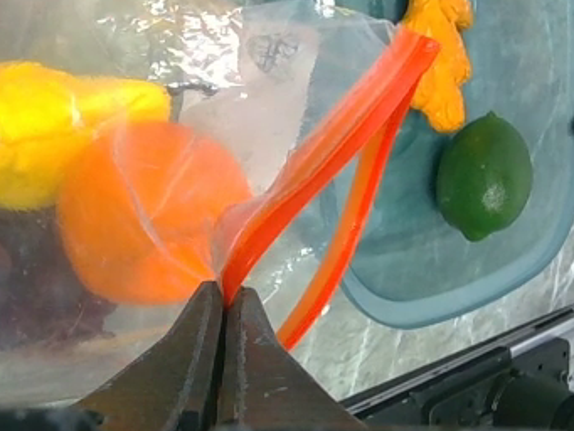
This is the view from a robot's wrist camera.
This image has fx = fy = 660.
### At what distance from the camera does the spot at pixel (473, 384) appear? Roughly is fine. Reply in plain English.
Looks like 55 centimetres.

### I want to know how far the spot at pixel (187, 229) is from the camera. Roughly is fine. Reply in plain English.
The depth is 24 centimetres.

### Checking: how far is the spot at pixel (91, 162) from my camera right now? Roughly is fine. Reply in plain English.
25 centimetres from the camera.

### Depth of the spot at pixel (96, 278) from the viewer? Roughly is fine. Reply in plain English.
27 centimetres from the camera.

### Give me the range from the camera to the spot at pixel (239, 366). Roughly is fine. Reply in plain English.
I'd say 10 centimetres.

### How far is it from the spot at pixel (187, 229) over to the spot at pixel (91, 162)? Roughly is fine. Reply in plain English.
5 centimetres or so.

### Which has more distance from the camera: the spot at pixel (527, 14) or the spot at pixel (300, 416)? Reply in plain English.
I think the spot at pixel (527, 14).

